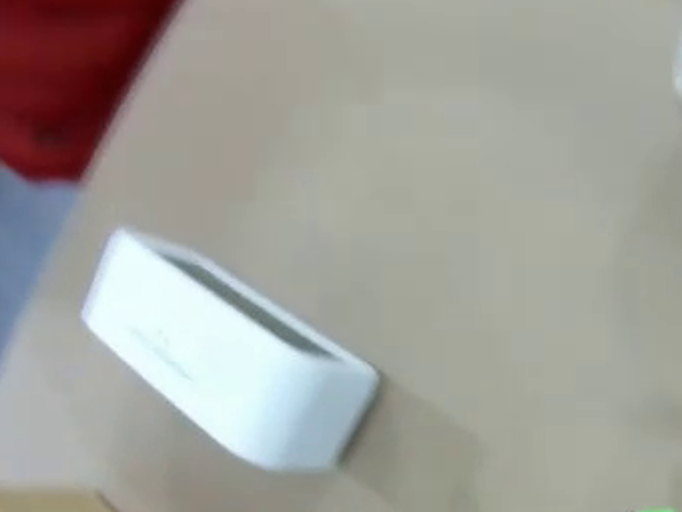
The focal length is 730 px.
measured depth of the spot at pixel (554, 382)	28.9 centimetres
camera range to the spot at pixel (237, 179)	40.6 centimetres
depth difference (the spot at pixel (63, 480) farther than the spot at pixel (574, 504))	15.4 centimetres
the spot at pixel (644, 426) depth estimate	26.6 centimetres
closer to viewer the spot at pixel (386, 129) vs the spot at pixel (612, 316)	the spot at pixel (612, 316)
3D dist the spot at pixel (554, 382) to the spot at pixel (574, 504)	5.2 centimetres
